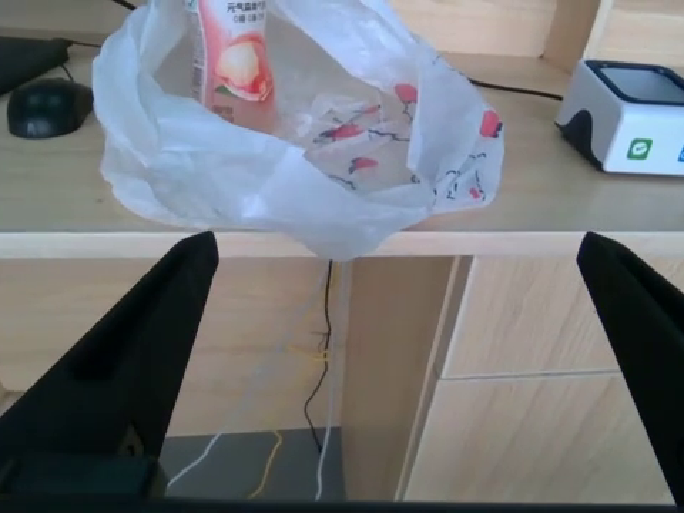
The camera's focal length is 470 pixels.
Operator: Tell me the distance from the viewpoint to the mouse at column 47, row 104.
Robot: 40.0 cm from the camera.
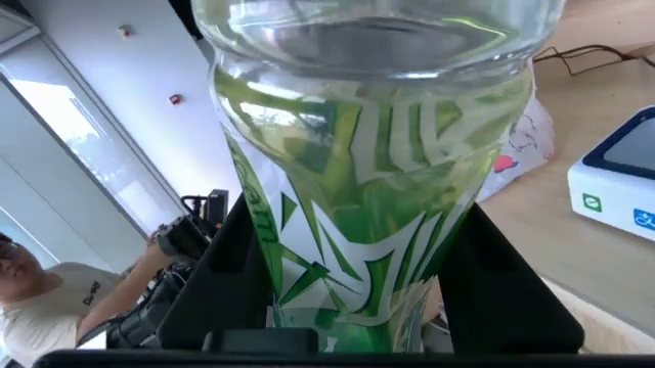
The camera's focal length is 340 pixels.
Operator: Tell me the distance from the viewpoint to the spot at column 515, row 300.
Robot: 7.3 cm from the camera.
